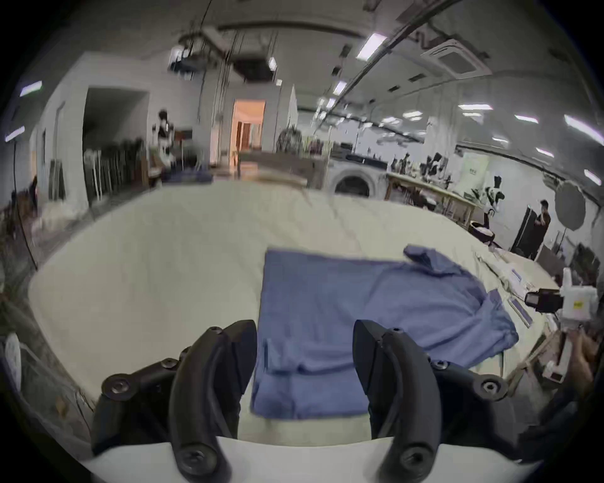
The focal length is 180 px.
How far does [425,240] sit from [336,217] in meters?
0.392

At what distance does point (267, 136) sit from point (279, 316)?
253.39 inches

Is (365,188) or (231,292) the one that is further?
(365,188)

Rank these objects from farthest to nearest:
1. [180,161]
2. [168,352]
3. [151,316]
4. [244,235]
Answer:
[180,161], [244,235], [151,316], [168,352]

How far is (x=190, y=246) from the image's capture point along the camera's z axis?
0.383 metres

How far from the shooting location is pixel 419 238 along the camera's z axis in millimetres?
644

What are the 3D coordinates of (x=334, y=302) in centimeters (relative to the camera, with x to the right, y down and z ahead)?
(6.0, 11.2, 31.8)

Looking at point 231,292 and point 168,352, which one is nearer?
point 168,352

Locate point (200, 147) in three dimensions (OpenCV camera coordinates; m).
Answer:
(-3.098, -2.884, 4.420)

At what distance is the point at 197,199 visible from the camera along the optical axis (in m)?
0.643

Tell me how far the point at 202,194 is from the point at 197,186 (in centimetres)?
16.1

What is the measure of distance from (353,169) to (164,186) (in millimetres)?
1461

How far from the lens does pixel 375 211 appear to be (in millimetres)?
867

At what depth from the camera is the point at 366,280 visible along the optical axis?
15.09 inches

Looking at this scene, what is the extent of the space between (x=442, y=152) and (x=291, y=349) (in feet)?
24.849

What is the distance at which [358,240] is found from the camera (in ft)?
1.786

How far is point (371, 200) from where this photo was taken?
1050 mm

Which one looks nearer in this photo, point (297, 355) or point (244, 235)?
point (297, 355)

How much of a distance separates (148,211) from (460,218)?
561.9 centimetres

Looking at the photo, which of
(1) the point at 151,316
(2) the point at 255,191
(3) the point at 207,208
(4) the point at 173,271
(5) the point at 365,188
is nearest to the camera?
(1) the point at 151,316

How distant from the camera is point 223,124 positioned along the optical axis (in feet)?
16.238

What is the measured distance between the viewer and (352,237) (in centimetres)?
55.6

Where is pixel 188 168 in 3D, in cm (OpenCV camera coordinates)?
(-321.2, -209.6, 414.7)
